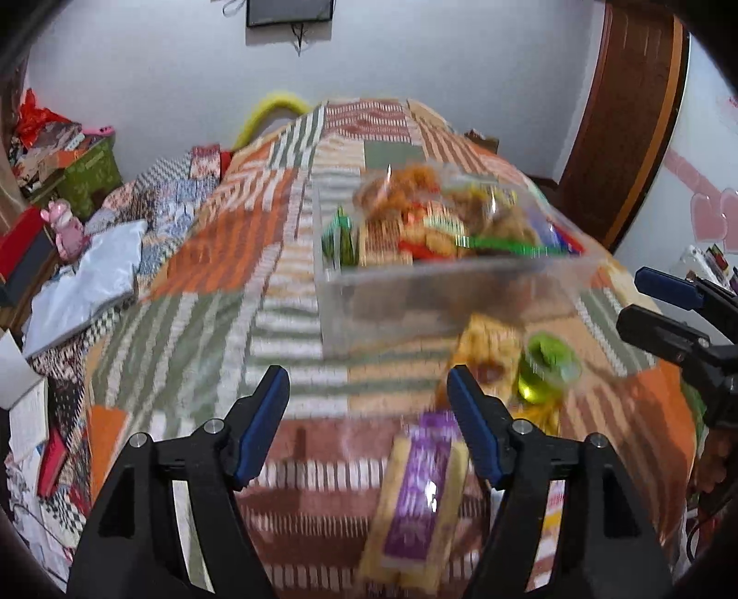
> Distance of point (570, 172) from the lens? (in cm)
About 172.6 centimeters from the camera.
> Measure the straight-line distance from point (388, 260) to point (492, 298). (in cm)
Around 8.4 centimeters.
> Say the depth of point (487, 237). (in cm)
The depth is 18.0 centimeters.
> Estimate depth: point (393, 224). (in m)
Point (393, 224) sits about 0.226 meters away.
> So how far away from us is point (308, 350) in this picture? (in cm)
Depth: 20.8 centimeters.
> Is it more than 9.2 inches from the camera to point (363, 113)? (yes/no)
Yes
